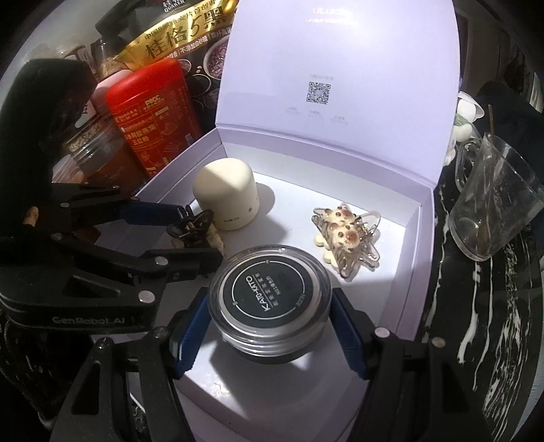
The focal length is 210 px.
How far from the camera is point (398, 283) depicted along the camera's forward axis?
0.131 meters

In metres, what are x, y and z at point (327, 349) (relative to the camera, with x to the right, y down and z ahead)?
(0.040, 0.079, 0.126)

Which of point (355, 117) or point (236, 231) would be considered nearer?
point (355, 117)

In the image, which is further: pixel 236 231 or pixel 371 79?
pixel 236 231

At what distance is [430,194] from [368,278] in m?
0.084

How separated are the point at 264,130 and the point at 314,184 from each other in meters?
0.072

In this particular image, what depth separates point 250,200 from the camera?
0.172 m

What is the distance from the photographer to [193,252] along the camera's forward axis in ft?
0.383

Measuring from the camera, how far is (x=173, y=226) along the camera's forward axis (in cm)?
14.2

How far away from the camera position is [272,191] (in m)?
0.211

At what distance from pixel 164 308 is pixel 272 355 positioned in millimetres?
116

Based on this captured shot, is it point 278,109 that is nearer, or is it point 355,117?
point 355,117

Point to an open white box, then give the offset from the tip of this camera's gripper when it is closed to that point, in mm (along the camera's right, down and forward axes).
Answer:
[418, 238], offset (108, -34, -4)

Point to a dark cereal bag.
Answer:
[194,51]

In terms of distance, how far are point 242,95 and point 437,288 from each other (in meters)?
0.258

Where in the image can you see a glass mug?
(493,204)

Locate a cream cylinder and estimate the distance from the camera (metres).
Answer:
(227, 194), 0.156 metres

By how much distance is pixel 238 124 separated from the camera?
19.0 centimetres

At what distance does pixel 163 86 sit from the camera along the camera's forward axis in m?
0.159

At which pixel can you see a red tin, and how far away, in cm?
[153, 116], 17.5 cm

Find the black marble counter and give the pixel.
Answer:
(476, 306)

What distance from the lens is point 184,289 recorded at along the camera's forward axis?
16.4 cm

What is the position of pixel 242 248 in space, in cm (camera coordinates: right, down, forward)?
(-2.4, 1.1, 17.9)
